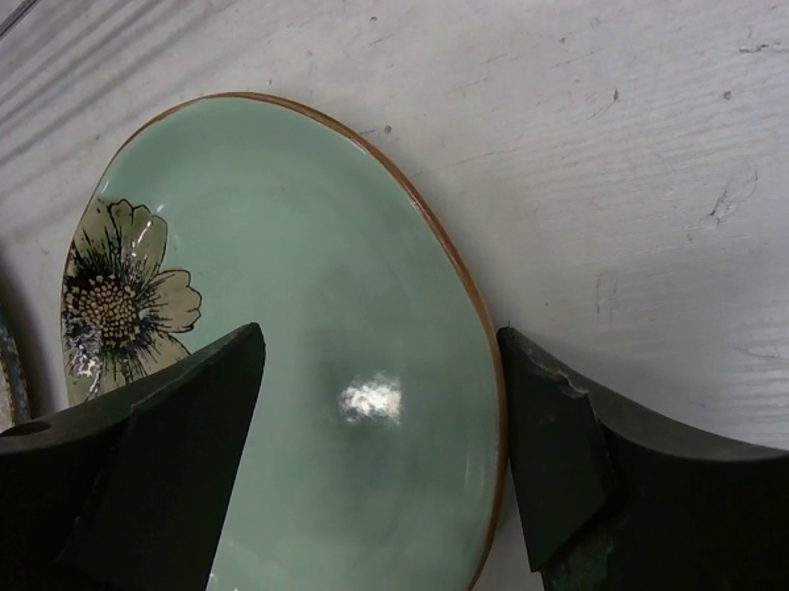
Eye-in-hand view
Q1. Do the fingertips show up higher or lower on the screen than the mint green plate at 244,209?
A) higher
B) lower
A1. B

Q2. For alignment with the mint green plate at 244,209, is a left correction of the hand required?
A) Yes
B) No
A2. A

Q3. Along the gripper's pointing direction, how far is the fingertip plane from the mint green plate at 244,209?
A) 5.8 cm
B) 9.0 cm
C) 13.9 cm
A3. A

